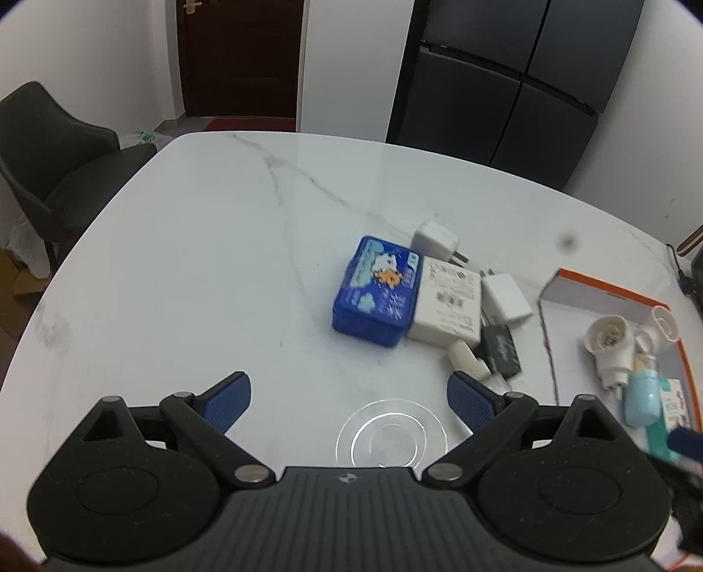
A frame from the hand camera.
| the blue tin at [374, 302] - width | 61 millimetres |
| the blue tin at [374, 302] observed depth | 252 millimetres |
